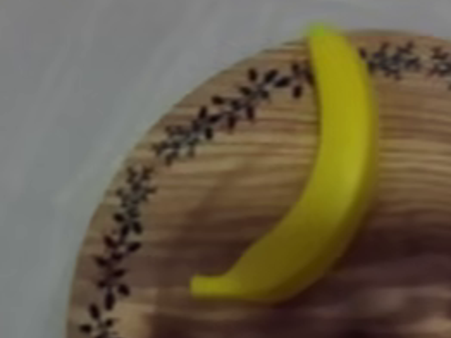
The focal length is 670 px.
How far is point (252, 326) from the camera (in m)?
0.334
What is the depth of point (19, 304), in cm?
37.0
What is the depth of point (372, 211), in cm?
33.3
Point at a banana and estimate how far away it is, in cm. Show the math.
Location: (286, 259)
Edges: (253, 301), (364, 63)
Size in pixels = sqrt((364 - 253)^2 + (301 - 63)^2) = 263 px
Physical size ≈ 13.0 cm
Distance from the camera = focal length * physical size / size in pixels = 670 * 13.0 / 263 = 33.1 cm
